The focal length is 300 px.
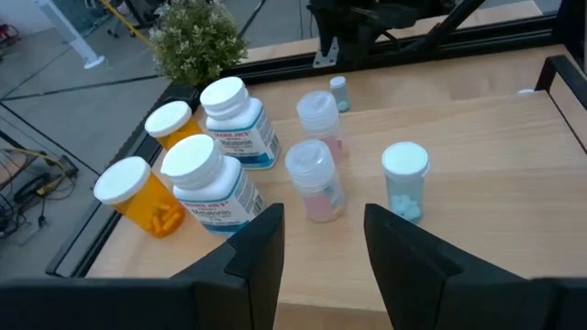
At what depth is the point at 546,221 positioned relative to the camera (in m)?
0.183

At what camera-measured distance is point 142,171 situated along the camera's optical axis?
0.228m

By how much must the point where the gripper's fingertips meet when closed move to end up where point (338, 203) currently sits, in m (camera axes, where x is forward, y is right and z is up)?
(0.115, 0.022, -0.008)

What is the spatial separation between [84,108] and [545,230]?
3.752 meters

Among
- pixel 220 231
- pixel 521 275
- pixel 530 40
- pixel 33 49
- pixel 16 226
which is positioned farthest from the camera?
pixel 33 49

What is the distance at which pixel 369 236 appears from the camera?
0.100 metres

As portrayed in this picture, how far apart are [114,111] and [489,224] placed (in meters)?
3.245

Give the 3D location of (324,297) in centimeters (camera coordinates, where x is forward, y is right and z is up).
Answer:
(19.0, 1.8, -8.3)

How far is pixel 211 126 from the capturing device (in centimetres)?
25.9

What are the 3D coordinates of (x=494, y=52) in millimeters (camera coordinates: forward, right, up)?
(530, 359, 208)

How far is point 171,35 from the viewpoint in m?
0.515

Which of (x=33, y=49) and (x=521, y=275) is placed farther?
(x=33, y=49)

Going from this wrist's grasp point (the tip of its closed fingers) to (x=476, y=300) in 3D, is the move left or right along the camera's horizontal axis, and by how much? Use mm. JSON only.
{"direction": "right", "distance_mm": 20}

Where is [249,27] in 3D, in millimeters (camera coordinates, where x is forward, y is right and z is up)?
(3254, -516, 1543)

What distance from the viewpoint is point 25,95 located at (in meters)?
3.597

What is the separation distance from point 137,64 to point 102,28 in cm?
209.2

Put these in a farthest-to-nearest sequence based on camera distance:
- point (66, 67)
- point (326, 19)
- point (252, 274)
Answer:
point (66, 67), point (326, 19), point (252, 274)

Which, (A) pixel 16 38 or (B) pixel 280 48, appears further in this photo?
(A) pixel 16 38

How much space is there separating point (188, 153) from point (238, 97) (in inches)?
2.64

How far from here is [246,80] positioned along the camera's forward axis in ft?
2.275

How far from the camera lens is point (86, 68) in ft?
12.658

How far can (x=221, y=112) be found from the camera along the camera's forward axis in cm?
24.2

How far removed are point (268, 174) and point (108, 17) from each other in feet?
19.106

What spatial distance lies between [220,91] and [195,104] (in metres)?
0.476

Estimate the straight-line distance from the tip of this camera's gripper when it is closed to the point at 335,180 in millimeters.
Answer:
102

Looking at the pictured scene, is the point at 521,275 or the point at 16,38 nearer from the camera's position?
the point at 521,275

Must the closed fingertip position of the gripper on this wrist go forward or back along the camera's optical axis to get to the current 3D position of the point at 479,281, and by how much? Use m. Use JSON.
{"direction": "back", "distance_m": 0.054}
